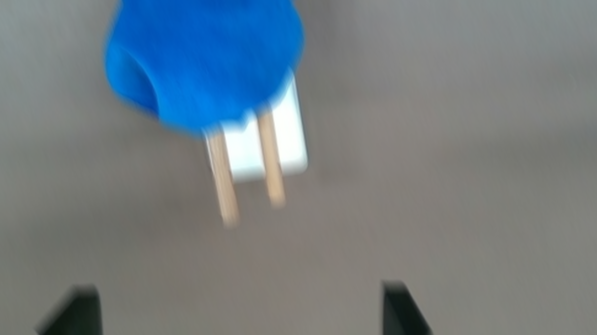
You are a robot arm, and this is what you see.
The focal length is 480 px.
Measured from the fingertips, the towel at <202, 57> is 8 in away.
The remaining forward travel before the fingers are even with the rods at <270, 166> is 10 in.
